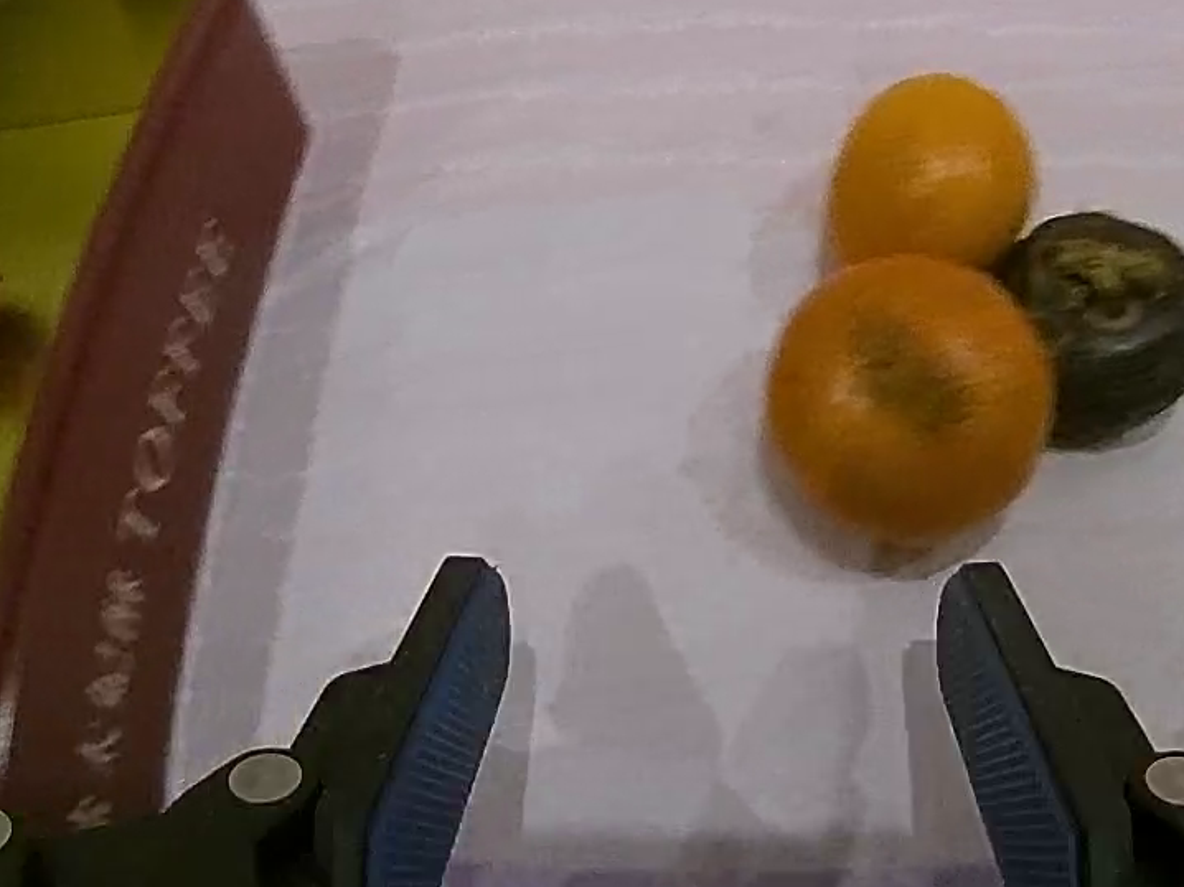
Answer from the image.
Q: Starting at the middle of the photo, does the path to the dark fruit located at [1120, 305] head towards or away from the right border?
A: Towards
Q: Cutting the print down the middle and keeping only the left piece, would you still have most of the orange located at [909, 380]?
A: No
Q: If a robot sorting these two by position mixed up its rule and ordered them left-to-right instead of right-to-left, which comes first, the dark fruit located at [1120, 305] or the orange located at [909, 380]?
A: The orange
